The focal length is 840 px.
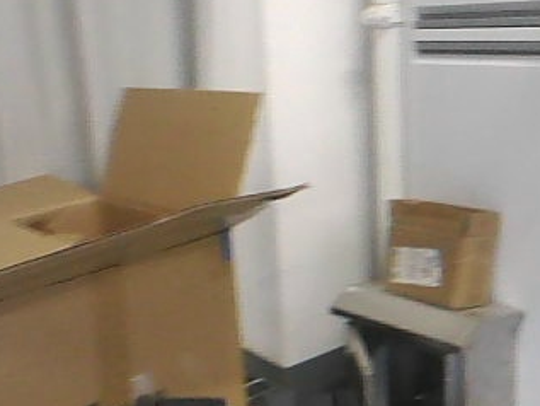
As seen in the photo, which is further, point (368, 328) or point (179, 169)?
point (368, 328)

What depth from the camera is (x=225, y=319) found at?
134.4cm

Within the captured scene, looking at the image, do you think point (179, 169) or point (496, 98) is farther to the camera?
point (496, 98)

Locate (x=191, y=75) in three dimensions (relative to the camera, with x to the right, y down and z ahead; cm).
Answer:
(-17.3, -28.0, 186.8)

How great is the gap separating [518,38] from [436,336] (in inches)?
23.00

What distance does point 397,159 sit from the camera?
1938 millimetres

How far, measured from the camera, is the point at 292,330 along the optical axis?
6.774 feet

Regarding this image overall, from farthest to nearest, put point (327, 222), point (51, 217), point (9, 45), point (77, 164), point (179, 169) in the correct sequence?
point (327, 222) → point (77, 164) → point (9, 45) → point (51, 217) → point (179, 169)

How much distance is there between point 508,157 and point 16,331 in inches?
40.44

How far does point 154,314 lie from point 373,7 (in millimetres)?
969

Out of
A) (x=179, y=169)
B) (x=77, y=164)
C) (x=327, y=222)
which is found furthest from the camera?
(x=327, y=222)

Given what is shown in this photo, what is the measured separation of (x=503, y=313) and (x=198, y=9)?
90.9 centimetres

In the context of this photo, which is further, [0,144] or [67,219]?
[0,144]

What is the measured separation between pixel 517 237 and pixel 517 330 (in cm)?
19.4

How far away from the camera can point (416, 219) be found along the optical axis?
1.758m

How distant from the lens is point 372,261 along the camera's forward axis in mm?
2170

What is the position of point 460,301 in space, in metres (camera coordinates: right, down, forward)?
(0.381, 0.197, 1.690)

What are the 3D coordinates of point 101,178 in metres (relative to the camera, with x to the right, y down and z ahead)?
(-0.352, -0.051, 1.747)

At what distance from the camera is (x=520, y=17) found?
1.605 m

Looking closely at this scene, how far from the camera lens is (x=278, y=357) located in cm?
209.2

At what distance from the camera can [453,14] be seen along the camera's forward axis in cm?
173.1

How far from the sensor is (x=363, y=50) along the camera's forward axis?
2003 millimetres

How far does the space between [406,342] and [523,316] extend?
0.829 ft
